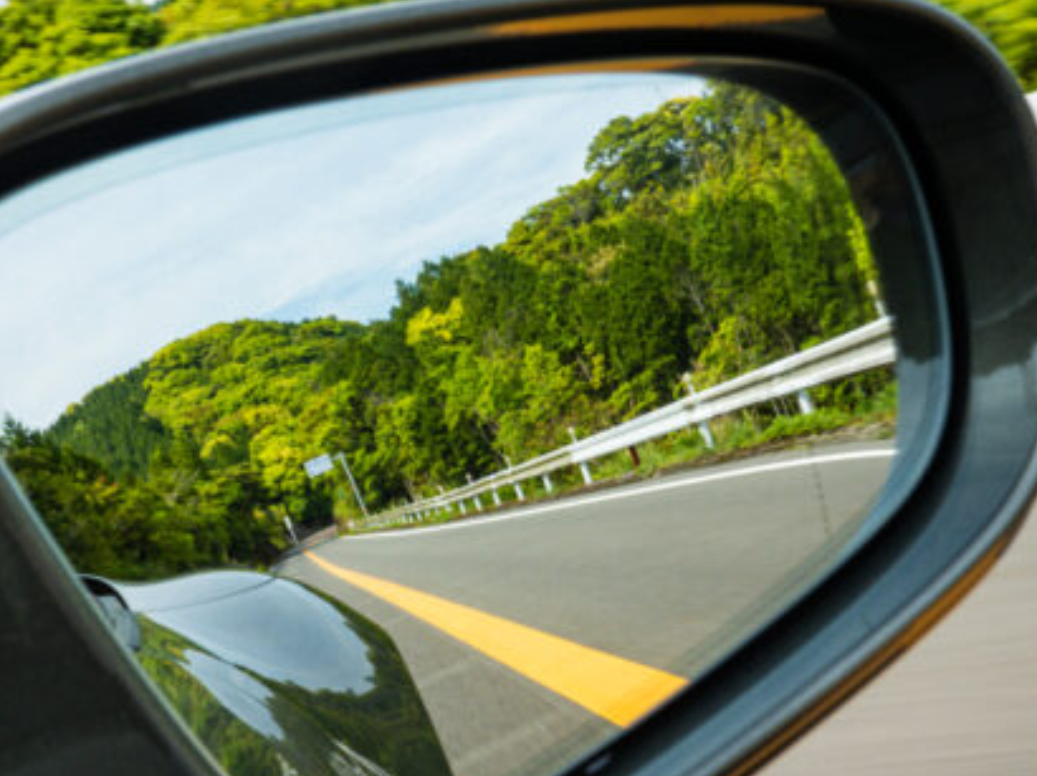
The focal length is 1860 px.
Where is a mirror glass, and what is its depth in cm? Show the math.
Pixel: (431, 420)
Opposite edges: (13, 473), (886, 360)
Size in the image = sqrt((886 - 13)**2 + (473 - 360)**2) = 880 px
Actual size ~ 16.5 cm
Depth = focal length * actual size / size in the image = 1860 * 16.5 / 880 = 34.9 cm
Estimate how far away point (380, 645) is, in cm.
34.8
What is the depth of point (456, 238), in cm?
34.5
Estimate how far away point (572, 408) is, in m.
0.376
